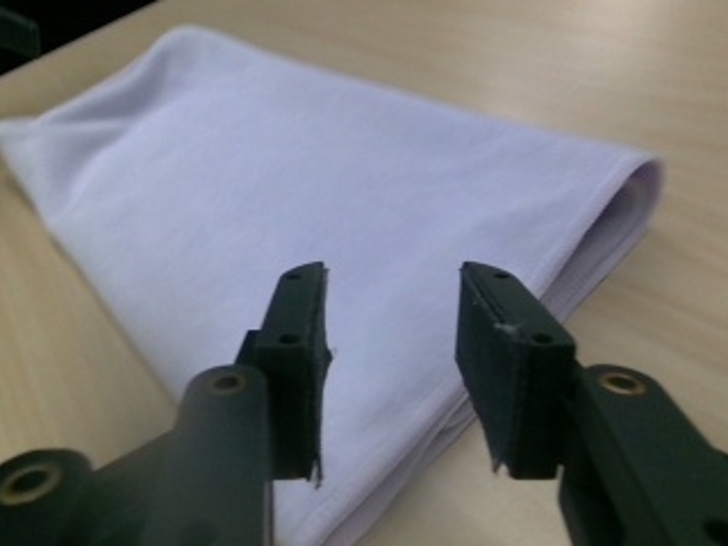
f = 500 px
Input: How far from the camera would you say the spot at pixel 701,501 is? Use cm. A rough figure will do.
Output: Maybe 5 cm.
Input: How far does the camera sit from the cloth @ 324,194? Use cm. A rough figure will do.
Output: Somewhere near 26 cm.
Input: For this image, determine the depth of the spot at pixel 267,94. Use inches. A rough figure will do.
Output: Its depth is about 14 in.
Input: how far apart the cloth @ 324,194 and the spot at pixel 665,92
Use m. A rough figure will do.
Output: I'd say 0.20 m.
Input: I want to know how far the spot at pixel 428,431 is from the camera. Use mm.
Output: It's 162 mm away.
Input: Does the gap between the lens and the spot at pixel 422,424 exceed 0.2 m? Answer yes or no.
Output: no
